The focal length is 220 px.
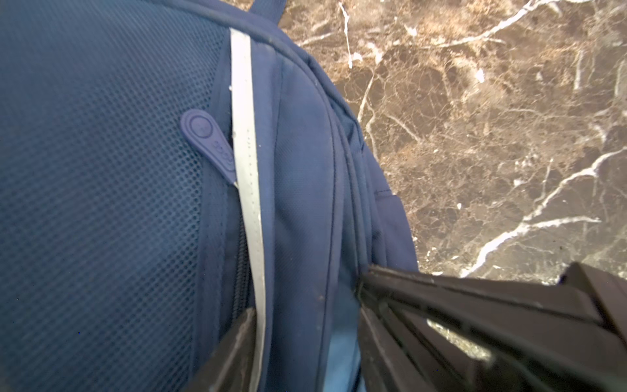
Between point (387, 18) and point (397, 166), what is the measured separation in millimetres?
126

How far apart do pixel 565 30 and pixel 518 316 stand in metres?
0.324

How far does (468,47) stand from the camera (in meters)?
0.208

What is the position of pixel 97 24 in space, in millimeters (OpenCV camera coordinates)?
(-77, -59, 81)

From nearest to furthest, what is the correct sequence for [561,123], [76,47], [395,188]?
[76,47] < [395,188] < [561,123]

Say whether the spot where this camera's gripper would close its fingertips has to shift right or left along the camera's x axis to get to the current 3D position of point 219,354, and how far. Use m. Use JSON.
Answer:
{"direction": "left", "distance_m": 0.027}

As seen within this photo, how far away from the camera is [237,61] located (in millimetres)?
102

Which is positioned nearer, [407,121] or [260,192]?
[260,192]

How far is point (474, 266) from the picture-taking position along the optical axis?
0.641ft

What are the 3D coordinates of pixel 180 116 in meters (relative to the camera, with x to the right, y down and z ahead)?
(-0.050, -0.029, 0.086)

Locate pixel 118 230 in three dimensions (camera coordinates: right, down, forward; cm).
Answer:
(-6.1, 1.1, 7.1)

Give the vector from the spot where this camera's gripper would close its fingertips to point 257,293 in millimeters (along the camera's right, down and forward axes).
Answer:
(-20, -14, -8)

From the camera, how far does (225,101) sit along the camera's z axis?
96 mm

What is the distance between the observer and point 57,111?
0.070m

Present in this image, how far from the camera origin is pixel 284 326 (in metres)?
0.093

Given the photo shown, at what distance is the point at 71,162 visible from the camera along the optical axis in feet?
0.227

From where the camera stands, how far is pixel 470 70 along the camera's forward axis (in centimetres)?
20.7

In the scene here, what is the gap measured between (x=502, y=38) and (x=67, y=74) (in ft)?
1.068

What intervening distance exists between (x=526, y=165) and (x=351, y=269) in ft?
0.729

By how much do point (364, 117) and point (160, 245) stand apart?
0.554 ft

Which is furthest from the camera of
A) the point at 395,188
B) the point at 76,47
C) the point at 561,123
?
the point at 561,123

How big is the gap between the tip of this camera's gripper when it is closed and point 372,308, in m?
0.035

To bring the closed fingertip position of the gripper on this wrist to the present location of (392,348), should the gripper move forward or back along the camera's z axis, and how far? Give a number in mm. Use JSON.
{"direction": "back", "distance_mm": 25}

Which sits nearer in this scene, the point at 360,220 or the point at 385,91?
the point at 360,220

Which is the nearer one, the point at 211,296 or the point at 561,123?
the point at 211,296

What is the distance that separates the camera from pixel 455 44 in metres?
0.206

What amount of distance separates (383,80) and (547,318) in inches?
7.10
